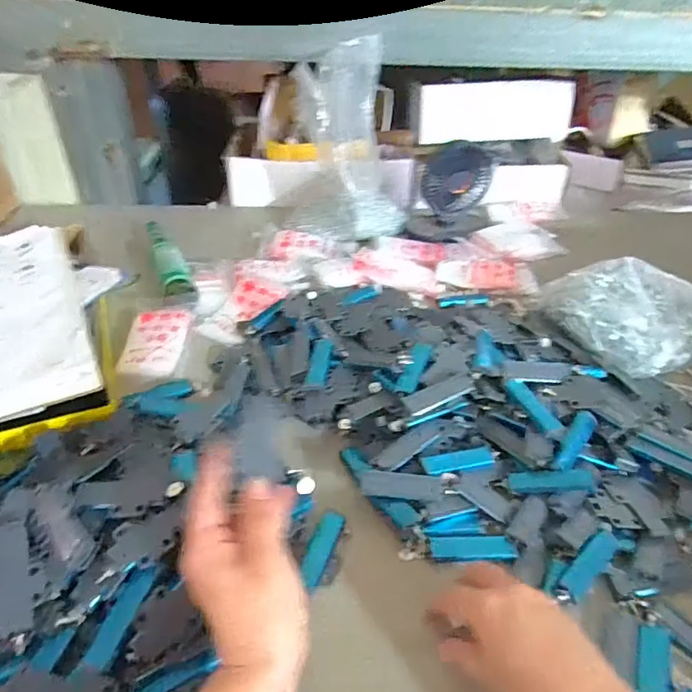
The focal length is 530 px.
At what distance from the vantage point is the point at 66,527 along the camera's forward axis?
15.84 inches

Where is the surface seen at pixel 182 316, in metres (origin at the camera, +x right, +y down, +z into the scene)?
(-0.216, -0.040, 0.694)

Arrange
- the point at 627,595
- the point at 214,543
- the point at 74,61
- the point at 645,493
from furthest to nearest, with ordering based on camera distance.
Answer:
the point at 74,61 > the point at 645,493 > the point at 627,595 > the point at 214,543

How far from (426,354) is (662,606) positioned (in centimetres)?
30.1

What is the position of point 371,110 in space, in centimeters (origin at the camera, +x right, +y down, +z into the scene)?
(4.1, -37.1, 82.8)

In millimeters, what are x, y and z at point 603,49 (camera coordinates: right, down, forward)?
(426, -490, 868)

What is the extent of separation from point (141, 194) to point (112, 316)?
446 mm

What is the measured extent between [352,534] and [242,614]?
187 millimetres

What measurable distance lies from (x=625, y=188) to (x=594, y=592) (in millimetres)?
974

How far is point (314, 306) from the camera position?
70.1 centimetres

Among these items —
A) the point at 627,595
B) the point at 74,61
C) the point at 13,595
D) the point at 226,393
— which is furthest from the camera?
the point at 74,61

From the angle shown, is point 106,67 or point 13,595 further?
point 106,67

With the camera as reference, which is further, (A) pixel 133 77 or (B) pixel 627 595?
(A) pixel 133 77

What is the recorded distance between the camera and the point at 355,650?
399mm

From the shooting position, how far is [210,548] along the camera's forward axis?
1.078ft

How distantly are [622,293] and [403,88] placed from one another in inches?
22.44

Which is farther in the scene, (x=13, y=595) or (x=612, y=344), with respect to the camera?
(x=612, y=344)

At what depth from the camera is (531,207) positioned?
99.1 centimetres

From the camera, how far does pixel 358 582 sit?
450mm

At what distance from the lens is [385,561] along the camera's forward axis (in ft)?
1.53

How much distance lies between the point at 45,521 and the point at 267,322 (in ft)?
1.16

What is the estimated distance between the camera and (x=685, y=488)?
0.51 meters

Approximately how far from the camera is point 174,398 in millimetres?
589
